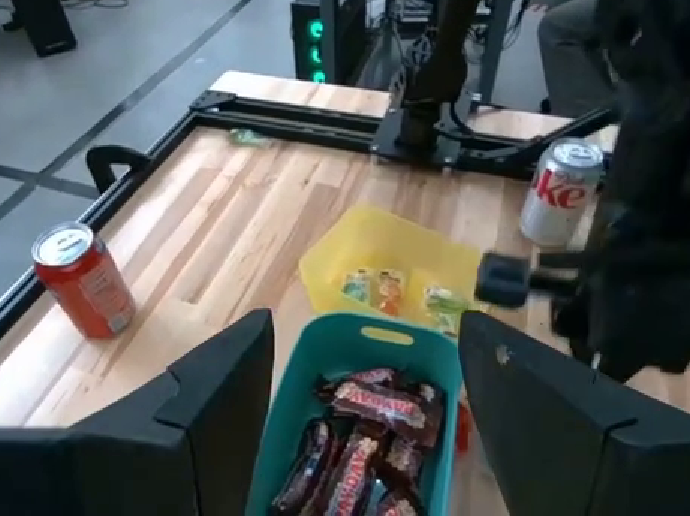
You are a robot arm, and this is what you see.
Which one is the hand closer to, the candy at (319, 440) or the red can at (77, 269)?
1. the red can
2. the candy
2
